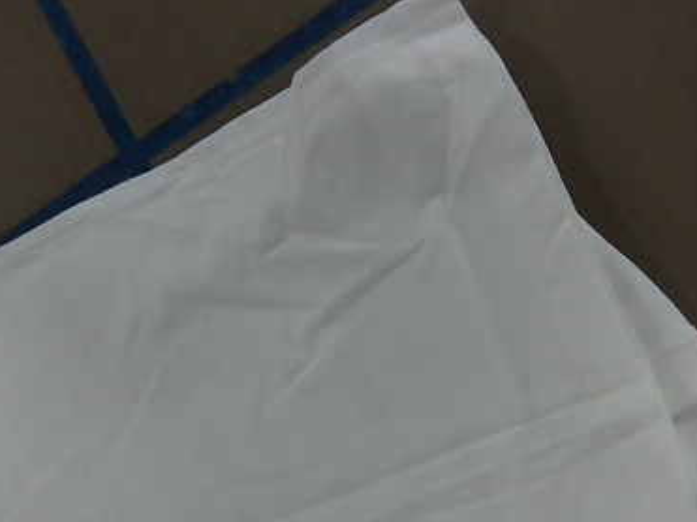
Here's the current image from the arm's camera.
Tell me which of the spot at column 626, row 397 and the spot at column 102, row 164 is more distant from the lens. the spot at column 102, row 164
From the camera's point of view, is the spot at column 369, row 190 more than 80 centimetres away? Write 1 for yes and 0 for no. 0
depth from camera for the spot at column 440, row 211
In cm, please. Spell it out. thirty-two centimetres
